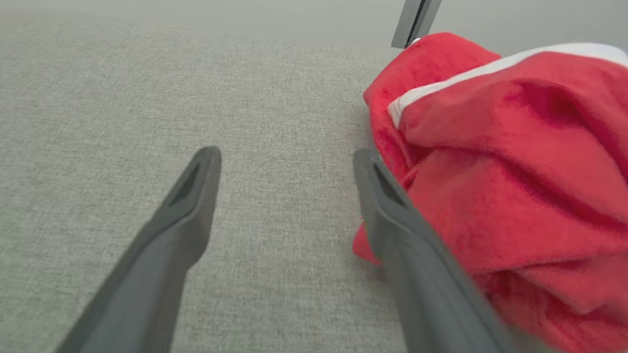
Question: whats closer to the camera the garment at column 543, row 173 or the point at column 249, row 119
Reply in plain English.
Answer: From the camera's viewpoint, the closer of the garment at column 543, row 173 and the point at column 249, row 119 is the garment at column 543, row 173.

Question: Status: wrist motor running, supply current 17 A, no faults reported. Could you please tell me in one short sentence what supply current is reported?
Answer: The reported supply current is 17 A.

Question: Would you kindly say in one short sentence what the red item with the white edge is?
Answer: It is a crumpled piece of soft fabric, possibly a garment or a towel.

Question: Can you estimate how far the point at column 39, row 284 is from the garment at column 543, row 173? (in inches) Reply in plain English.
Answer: The distance separating the garment at column 543, row 173 and the point at column 39, row 284 is roughly 7.3 inches.

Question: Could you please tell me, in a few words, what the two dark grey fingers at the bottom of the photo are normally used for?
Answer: Gripping and holding objects

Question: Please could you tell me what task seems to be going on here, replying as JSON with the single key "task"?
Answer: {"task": "handling or folding a piece of cloth"}

